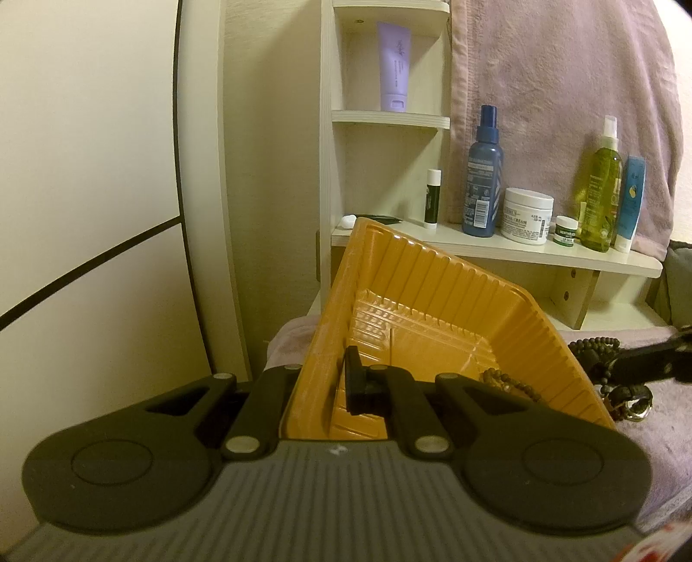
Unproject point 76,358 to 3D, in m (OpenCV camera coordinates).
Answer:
(-0.258, 0.083, 0.230)

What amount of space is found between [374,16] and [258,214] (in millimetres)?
305

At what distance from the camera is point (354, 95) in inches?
13.91

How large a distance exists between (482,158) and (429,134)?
0.081 m

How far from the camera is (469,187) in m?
0.332

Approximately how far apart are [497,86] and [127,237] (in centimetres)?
46.7

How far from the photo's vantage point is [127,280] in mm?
308

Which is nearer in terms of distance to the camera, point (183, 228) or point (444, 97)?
point (444, 97)

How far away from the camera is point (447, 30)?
0.971 ft

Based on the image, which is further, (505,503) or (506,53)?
(506,53)

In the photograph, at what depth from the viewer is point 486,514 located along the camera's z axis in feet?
0.124

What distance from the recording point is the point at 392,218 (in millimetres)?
389

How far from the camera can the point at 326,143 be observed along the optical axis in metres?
0.298

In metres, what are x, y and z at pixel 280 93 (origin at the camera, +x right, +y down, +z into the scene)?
(-0.075, -0.236, 0.369)

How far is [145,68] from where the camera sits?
267mm

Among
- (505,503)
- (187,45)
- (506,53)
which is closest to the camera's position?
(505,503)

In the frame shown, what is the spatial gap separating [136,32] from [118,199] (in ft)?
0.654

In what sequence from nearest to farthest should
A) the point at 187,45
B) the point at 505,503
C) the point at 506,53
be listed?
1. the point at 505,503
2. the point at 506,53
3. the point at 187,45

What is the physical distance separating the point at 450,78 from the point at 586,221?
0.829ft

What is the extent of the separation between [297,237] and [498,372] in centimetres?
31.8

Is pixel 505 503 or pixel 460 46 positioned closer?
pixel 505 503

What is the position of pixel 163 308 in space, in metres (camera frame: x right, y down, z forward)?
(-0.229, 0.046, 0.377)

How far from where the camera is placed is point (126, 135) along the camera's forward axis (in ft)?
0.893
